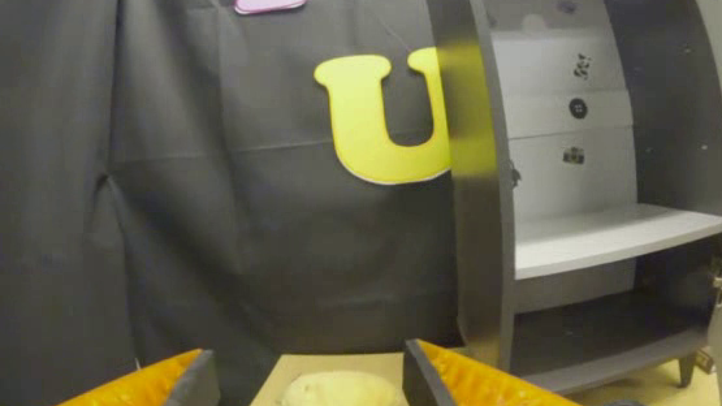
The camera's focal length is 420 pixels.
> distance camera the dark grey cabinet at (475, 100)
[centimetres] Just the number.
45
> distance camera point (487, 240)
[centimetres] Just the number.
48
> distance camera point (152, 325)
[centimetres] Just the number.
81
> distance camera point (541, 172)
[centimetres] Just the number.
66
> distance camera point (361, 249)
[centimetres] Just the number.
80
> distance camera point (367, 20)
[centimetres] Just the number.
78
